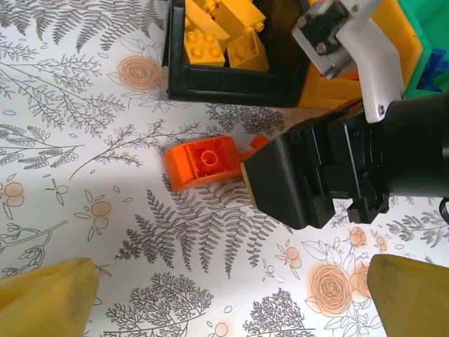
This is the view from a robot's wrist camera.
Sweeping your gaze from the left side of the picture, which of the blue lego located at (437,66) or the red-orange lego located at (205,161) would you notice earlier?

The red-orange lego.

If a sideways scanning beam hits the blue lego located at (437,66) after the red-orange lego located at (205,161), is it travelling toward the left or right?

Right.

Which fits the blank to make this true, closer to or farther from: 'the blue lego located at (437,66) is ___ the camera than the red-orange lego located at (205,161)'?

Farther from.

